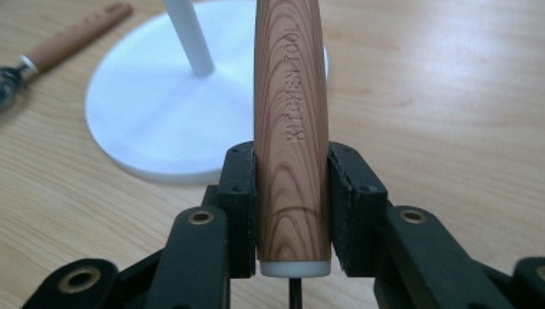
Relative to the camera, the wooden handle seen at 290,131 sits at a depth of 93 millimetres.
Going straight from the point at 13,92 to the wooden handle seen at 290,131 covers 313 millimetres.
Along the camera's viewing axis, the point at 144,196 is 219 millimetres out.
The straight-line distance between the point at 237,308 and the point at 383,12 is 291 millimetres.
From where the picture was taken, the point at 13,92 is about 284 millimetres away.
